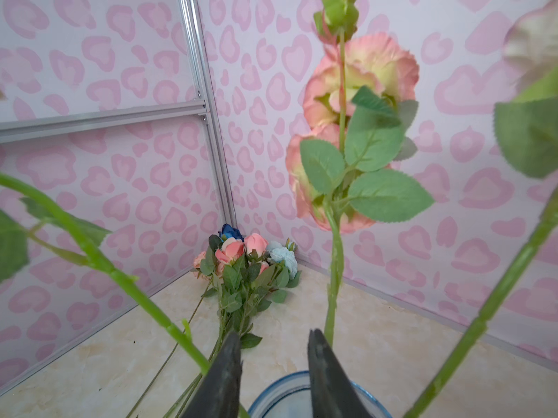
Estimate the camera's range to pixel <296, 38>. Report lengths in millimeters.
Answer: 470 millimeters
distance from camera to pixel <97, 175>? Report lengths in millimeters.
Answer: 516 millimeters
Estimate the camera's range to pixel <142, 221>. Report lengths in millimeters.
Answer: 610 millimeters
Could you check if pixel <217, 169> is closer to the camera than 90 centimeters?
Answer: yes
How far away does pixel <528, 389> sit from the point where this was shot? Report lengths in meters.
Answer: 0.337 meters
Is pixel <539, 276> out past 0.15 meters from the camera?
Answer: yes
